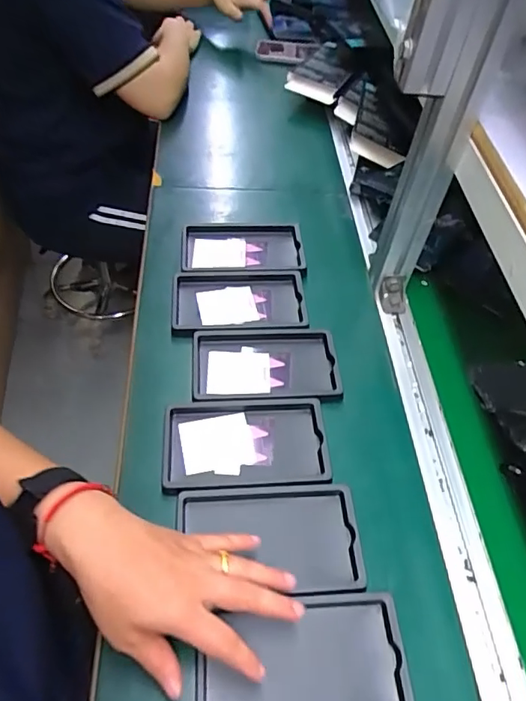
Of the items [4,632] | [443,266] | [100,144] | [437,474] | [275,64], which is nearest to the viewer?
[4,632]

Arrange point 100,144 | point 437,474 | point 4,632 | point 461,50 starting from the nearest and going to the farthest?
point 4,632, point 461,50, point 437,474, point 100,144

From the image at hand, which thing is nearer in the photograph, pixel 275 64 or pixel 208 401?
pixel 208 401

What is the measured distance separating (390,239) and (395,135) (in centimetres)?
27.1

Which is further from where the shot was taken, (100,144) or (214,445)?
(100,144)

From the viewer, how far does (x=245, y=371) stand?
22.04 inches

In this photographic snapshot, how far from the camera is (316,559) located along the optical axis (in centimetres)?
46.7

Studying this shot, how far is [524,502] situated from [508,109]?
39.0 cm

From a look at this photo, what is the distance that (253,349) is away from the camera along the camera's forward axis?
1.911 ft

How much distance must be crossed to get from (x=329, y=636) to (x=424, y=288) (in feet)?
1.44

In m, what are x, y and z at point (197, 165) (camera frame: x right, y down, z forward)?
(-0.099, -0.279, 0.769)

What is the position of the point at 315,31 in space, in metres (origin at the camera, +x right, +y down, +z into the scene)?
(0.103, -0.633, 1.008)

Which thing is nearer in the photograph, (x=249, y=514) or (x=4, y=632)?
(x=4, y=632)

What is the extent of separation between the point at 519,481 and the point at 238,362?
31.4 cm

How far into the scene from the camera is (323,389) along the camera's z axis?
21.36 inches

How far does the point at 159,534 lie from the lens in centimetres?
37.1

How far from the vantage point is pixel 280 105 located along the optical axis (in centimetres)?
89.9

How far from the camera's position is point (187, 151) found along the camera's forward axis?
776 millimetres

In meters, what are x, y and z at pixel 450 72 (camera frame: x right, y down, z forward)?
(0.162, -0.241, 0.440)

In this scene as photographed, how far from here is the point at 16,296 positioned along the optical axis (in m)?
1.46

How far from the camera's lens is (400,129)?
2.561 ft

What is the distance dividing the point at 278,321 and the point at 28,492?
0.33 m

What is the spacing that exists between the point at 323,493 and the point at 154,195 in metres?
0.50
